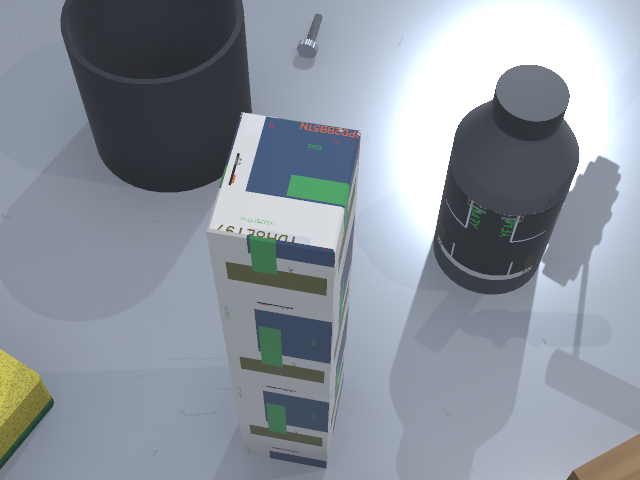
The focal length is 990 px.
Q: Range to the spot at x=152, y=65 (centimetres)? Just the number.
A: 55.6
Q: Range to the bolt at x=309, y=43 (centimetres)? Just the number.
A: 56.1
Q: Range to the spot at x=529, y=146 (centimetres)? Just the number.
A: 40.7
